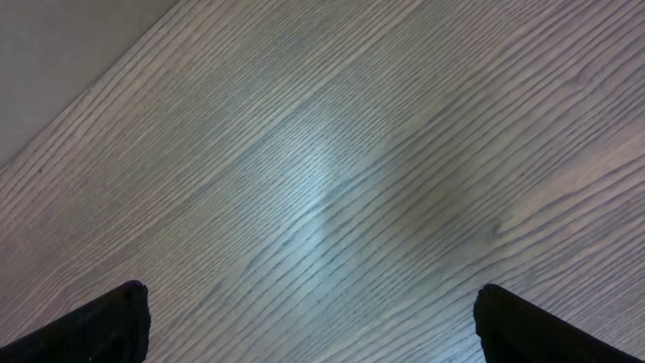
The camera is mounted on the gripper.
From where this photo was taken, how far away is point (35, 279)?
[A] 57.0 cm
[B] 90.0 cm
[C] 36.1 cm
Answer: C
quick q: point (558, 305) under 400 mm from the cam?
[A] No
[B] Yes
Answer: B
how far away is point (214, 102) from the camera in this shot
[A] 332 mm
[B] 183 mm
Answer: A
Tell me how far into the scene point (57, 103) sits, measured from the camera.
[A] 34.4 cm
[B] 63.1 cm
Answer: A
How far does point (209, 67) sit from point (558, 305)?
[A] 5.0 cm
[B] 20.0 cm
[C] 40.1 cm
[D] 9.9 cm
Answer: C
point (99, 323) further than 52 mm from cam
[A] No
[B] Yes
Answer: B
